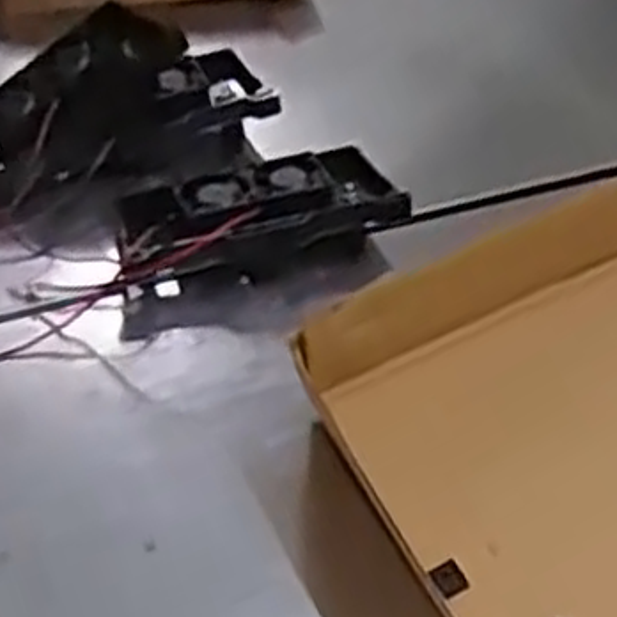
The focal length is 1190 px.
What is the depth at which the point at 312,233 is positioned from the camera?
0.628 metres

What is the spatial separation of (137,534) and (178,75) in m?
0.298

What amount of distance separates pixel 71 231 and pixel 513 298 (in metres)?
0.247

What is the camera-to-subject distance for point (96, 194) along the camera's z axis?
66.1cm

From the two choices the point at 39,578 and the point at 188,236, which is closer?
the point at 39,578

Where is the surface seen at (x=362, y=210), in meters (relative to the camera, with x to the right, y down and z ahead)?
(0.028, -0.052, 0.628)

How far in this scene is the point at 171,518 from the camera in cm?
51.1

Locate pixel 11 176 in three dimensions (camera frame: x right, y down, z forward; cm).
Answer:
(-16.8, -7.5, 66.5)

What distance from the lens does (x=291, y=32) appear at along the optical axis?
0.842 m

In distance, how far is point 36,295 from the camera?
0.604m

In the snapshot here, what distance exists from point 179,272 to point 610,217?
8.55 inches

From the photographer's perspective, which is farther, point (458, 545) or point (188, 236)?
point (188, 236)

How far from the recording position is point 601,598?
581 millimetres

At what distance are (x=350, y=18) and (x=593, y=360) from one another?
399 mm

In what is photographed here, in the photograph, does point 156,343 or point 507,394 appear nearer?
point 507,394

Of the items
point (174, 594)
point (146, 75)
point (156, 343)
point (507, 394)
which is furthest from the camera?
point (146, 75)

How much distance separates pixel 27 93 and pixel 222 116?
0.111m

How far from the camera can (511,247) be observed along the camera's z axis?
55.0 cm

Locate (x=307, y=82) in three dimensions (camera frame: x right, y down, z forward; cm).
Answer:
(-0.1, -14.6, 76.3)

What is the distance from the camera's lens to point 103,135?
672mm

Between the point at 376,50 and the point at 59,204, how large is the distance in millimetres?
284

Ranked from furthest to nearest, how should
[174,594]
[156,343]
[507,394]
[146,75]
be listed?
[146,75], [156,343], [507,394], [174,594]

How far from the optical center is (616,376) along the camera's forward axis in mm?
543
